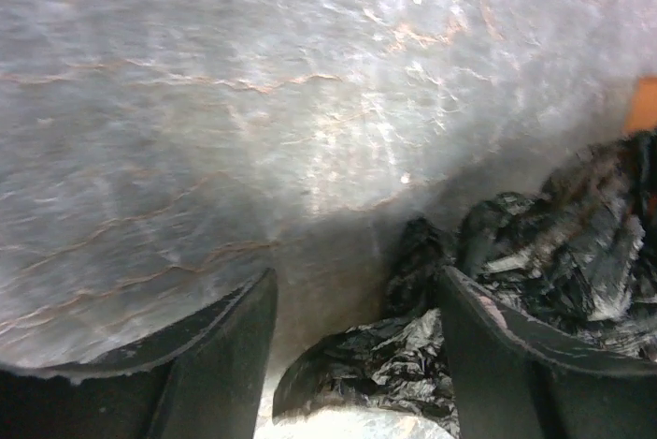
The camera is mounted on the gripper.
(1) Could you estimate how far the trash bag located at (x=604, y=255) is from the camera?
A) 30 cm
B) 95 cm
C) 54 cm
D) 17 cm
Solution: D)
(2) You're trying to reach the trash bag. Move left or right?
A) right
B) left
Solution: A)
